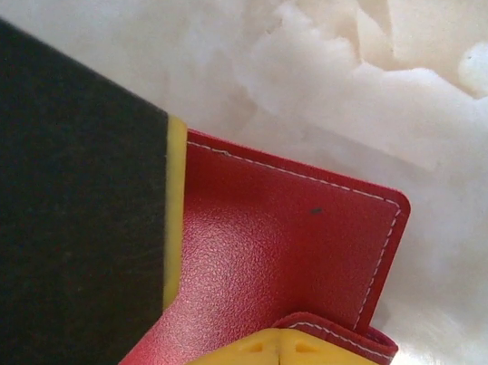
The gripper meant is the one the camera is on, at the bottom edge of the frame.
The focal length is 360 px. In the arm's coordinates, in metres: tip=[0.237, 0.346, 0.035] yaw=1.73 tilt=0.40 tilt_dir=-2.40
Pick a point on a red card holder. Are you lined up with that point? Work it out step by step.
Red card holder: at (291, 243)
Going straight down, the gripper lands at: (290, 326)
Offset right in the image ≈ -0.001 m
Offset up in the image ≈ 0.024 m
Image right, in the arm's axes = (cos(yaw), sin(yaw)) = (cos(1.73), sin(1.73)) = (-0.159, 0.987)
Image up, in the arm's axes = (-sin(yaw), cos(yaw)) = (-0.987, -0.159)
Move = offset right × image right + offset up × image up = -0.001 × (-0.159, 0.987) + 0.024 × (-0.987, -0.159) = (-0.024, -0.005) m
Target = tip + move = (0.237, 0.346) + (-0.024, -0.005) = (0.213, 0.341) m
Length of the move = √((-0.024)² + (-0.005)²) = 0.025 m
Lined up (within 0.02 m)? 0.025 ≥ 0.02, so no
